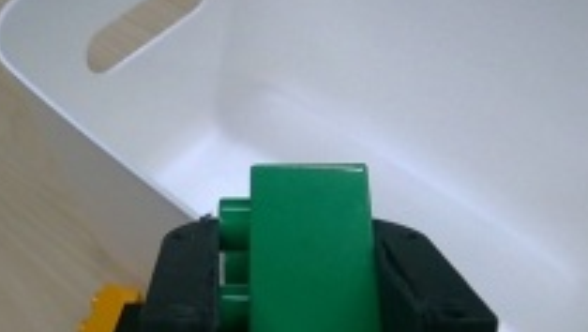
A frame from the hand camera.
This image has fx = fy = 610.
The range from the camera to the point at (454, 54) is 32.2 centimetres.
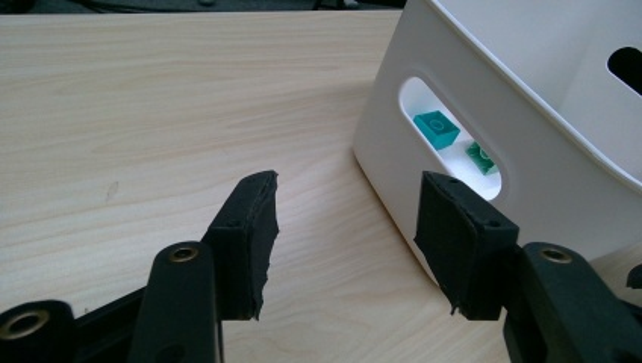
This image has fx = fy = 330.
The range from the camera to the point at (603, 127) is 32.1 centimetres.
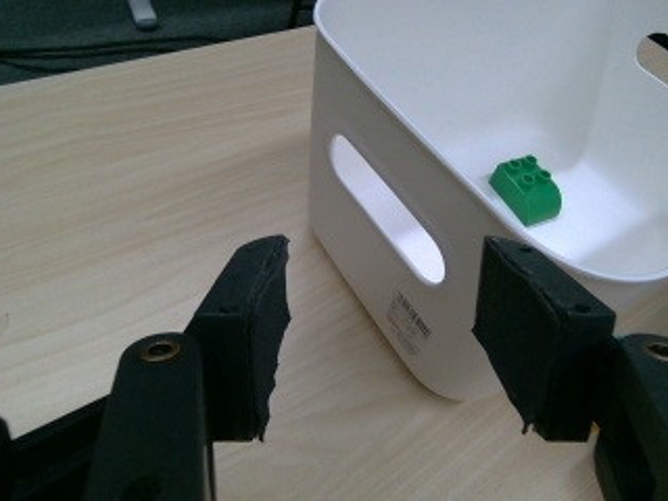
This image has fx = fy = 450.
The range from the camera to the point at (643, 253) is 32.5 centimetres.
